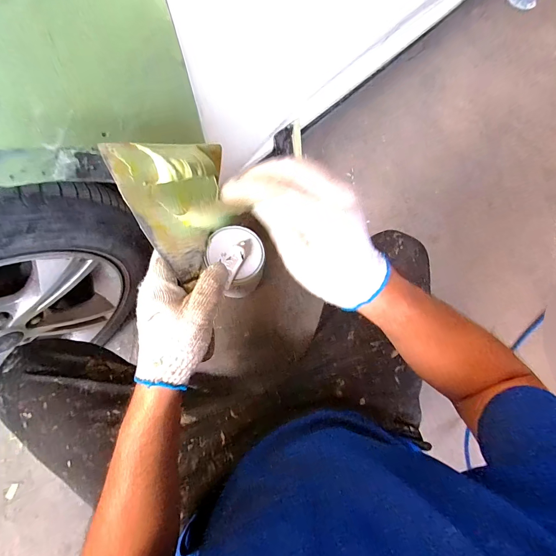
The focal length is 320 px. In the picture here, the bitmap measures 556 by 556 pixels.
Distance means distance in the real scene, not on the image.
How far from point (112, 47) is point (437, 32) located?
1.39 metres

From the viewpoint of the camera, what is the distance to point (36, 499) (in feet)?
2.18

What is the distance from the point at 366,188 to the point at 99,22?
85.5 centimetres

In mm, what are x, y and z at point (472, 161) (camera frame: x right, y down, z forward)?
(642, -383, 1063)

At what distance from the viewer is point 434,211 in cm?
101.3

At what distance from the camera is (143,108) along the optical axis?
0.37 metres

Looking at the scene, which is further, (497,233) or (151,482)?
(497,233)

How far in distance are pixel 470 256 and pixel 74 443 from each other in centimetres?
104.1

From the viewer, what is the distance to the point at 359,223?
24.2 cm

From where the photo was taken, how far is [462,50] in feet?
4.07

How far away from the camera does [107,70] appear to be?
31.6cm

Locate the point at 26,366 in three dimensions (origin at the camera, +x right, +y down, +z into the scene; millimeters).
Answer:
(-326, 115, 400)

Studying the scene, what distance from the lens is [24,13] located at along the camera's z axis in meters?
0.24

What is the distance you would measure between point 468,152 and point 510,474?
111.7cm

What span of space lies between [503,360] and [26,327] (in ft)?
2.28

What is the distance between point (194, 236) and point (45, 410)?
1.010ft

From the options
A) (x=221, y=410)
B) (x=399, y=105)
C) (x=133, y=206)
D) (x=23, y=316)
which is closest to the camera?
(x=133, y=206)

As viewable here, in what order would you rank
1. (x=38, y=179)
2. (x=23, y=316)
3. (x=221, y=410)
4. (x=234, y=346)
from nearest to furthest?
(x=38, y=179) → (x=221, y=410) → (x=23, y=316) → (x=234, y=346)

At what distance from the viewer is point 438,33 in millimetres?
1238

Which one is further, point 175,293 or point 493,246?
point 493,246

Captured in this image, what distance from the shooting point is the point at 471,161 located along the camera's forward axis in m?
1.06

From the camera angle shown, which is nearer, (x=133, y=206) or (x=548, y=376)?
(x=133, y=206)

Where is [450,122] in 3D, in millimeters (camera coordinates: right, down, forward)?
(603, -545, 1129)
